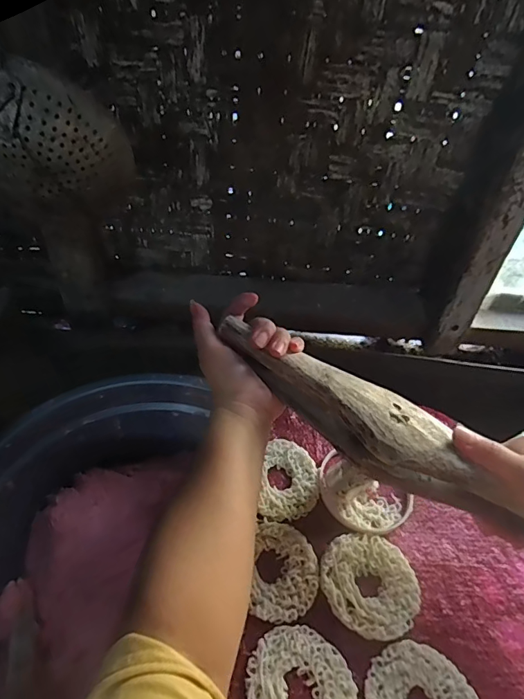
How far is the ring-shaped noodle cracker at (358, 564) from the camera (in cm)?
37.7
